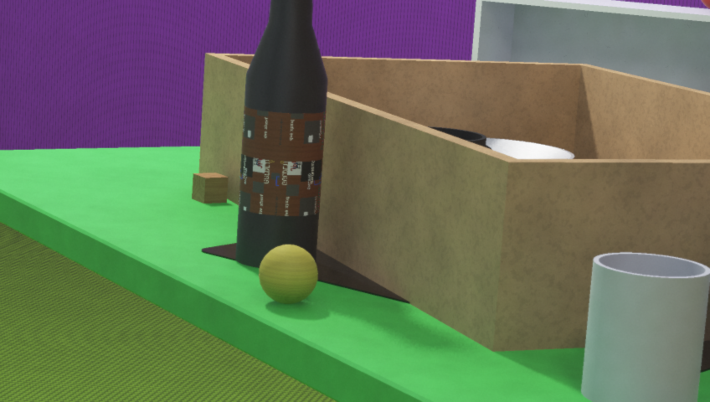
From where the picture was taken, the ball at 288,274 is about 119 centimetres away.
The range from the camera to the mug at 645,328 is 100 centimetres.
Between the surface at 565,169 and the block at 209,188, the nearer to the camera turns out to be the surface at 565,169.
